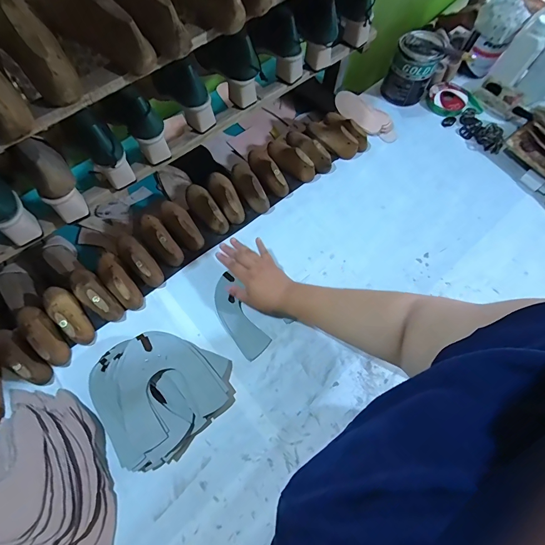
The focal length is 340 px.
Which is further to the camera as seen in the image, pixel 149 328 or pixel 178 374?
pixel 149 328

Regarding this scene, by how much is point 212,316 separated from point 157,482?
0.292m

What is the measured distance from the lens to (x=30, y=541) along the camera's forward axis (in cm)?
48.9

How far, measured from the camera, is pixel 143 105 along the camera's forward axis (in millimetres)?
561

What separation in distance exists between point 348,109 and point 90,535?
980 mm

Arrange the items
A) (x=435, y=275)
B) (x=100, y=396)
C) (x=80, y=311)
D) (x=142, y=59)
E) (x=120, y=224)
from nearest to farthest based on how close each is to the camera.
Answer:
1. (x=142, y=59)
2. (x=100, y=396)
3. (x=80, y=311)
4. (x=435, y=275)
5. (x=120, y=224)

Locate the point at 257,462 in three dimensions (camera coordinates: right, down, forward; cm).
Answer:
(-2.5, 32.5, 57.2)

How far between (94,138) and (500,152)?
86.2 centimetres

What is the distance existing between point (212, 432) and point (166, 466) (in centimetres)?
8.9

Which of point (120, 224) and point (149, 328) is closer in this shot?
point (149, 328)

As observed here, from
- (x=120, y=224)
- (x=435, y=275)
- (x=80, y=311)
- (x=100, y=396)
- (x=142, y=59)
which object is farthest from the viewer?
(x=120, y=224)

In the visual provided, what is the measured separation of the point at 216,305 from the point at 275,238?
0.189m

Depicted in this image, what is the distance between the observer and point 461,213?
765 millimetres

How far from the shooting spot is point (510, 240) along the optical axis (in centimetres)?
72.7

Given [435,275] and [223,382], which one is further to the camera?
[435,275]

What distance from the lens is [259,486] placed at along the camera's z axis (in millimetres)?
559

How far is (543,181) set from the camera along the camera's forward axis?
0.761 metres

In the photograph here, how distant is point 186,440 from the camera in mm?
567

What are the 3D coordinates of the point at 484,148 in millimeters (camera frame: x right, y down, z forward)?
(512, -300, 812)

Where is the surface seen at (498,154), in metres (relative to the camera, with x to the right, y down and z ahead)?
(0.535, -0.280, 0.795)

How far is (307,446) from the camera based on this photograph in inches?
22.84

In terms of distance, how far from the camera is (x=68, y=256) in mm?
751

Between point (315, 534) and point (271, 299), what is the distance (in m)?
0.360
